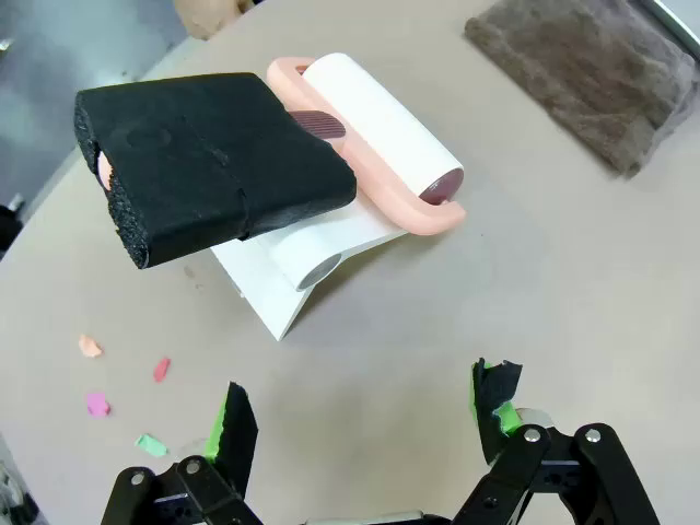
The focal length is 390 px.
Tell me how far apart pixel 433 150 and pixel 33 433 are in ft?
1.35

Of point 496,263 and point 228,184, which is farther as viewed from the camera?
point 496,263

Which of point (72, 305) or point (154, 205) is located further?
point (72, 305)

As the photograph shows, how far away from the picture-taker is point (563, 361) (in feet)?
0.73

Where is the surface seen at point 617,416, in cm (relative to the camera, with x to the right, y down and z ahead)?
(17.4, 8.9, 21.5)

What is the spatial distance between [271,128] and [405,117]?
8.0cm

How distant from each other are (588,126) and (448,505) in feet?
0.88

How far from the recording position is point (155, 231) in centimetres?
9.6

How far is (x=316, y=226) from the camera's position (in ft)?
0.52

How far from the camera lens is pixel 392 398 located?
0.771 feet

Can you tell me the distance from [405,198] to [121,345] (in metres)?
0.23

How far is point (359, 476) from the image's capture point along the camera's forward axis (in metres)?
0.23

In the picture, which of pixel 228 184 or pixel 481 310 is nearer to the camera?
pixel 228 184

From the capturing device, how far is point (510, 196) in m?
0.24

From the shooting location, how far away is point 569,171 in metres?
0.24

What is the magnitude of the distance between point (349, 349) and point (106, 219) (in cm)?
22.1

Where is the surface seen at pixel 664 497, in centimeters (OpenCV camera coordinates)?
(23.2, 16.2, 20.1)

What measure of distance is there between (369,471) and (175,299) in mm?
176

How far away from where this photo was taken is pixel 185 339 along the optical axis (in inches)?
10.04

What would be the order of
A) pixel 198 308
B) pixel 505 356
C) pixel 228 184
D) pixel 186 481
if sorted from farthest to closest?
pixel 198 308
pixel 505 356
pixel 228 184
pixel 186 481

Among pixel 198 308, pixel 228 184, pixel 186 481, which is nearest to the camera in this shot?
pixel 186 481

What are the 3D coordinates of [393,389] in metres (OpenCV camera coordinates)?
(0.022, 0.066, 0.235)

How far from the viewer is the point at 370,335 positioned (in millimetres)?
241
